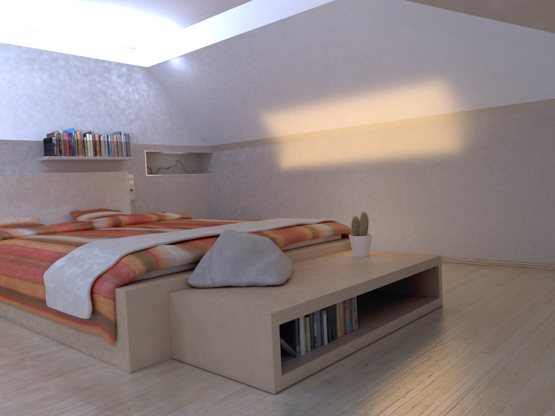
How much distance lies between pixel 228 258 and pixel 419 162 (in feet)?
8.76

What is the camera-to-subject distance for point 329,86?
14.8 feet

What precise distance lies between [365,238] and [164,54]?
3496 mm

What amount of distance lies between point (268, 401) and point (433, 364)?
733 mm

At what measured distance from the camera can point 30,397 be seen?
1.86 meters

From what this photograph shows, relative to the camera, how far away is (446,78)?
3.87 meters

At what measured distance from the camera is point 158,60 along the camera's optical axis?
5415mm

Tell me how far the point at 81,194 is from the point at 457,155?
3645mm

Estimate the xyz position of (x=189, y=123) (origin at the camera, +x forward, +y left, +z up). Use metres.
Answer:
(6.05, 1.10, 1.07)

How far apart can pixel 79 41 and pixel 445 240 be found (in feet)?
13.6

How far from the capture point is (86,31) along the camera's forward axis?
188 inches

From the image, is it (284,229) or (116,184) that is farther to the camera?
(116,184)

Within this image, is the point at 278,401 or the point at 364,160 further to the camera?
the point at 364,160

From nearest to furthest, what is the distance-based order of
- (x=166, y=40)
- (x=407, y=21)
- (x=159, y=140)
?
(x=407, y=21)
(x=166, y=40)
(x=159, y=140)

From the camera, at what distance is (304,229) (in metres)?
3.14

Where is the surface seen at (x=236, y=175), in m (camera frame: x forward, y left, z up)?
(6.05, 0.51, 0.41)

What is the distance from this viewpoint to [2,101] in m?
4.46

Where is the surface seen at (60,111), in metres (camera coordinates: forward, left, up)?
(4.85, 2.19, 0.98)

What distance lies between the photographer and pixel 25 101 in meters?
4.60

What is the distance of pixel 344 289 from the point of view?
212 cm

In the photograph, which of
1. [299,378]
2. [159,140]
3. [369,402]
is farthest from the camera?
[159,140]

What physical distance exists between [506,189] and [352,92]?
158 centimetres

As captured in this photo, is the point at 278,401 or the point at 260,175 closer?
the point at 278,401
